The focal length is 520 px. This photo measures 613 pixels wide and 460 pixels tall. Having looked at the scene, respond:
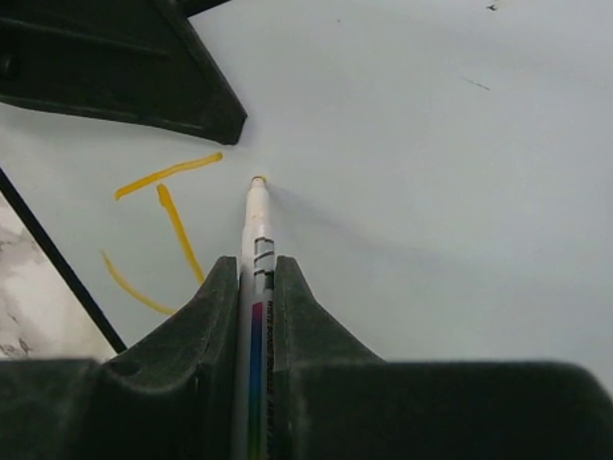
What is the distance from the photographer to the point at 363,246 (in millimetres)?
204

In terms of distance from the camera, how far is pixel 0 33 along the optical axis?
0.13 metres

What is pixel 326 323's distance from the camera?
9.7 centimetres

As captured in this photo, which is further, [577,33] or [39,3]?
[577,33]

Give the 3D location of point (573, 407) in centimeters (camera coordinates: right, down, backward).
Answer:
(1.8, 1.2, -3.6)

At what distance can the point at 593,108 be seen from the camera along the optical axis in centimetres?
17.3

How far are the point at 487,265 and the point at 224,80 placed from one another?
12.5 cm

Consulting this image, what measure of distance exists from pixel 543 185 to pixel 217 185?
0.12m

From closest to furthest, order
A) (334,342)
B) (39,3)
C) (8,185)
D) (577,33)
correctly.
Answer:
(334,342) < (39,3) < (577,33) < (8,185)

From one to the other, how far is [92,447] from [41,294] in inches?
17.41

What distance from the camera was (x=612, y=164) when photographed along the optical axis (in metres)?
0.18

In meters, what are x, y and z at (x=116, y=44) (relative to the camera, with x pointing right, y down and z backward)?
(-0.055, -0.054, -0.145)

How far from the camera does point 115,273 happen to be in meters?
0.21

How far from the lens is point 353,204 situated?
19.3 centimetres

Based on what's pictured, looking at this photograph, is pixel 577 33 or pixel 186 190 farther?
pixel 186 190

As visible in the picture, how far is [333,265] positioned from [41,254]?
328mm

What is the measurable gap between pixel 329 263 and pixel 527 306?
87 millimetres

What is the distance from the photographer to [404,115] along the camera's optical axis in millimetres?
174

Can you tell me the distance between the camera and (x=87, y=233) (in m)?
0.20

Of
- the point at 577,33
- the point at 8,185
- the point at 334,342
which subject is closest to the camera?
the point at 334,342

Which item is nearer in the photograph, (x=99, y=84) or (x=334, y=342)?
(x=334, y=342)

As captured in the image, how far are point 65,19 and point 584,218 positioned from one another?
7.44 inches

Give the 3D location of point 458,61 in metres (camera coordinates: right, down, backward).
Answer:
(0.048, -0.053, -0.164)
